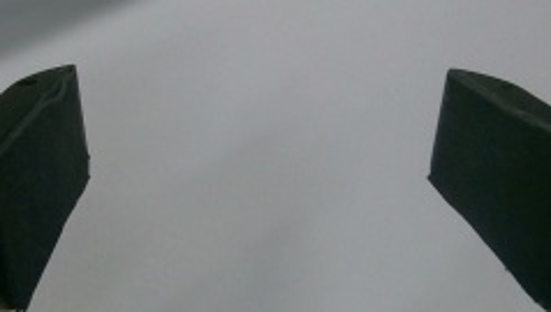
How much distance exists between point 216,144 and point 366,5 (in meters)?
0.11

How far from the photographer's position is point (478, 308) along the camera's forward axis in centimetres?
19.3

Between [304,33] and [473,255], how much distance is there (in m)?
0.12

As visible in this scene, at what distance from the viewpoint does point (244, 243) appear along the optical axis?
0.19m

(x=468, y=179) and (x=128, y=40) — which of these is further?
(x=128, y=40)

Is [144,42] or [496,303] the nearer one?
[496,303]

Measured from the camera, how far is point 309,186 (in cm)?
20.3

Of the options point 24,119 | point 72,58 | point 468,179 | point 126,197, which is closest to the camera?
point 24,119

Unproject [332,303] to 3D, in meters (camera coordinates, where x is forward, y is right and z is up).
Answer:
(0.184, 0.019, -0.052)

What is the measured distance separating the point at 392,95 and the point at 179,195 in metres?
0.11

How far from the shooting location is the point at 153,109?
206mm

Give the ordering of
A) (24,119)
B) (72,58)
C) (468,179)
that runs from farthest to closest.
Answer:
1. (72,58)
2. (468,179)
3. (24,119)

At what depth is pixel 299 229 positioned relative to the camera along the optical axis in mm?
194

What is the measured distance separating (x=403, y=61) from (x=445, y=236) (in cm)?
8.5

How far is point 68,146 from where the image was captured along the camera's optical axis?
0.09 meters

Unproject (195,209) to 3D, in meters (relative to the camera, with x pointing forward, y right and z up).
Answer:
(0.190, -0.030, -0.020)

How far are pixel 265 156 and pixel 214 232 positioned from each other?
38 mm

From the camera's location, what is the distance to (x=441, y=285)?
194 millimetres

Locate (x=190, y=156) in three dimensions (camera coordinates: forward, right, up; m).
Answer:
(0.199, -0.034, 0.000)

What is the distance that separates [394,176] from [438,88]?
5.4cm

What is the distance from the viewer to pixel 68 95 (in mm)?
92

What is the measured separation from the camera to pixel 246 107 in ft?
0.70

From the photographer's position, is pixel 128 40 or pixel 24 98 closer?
pixel 24 98
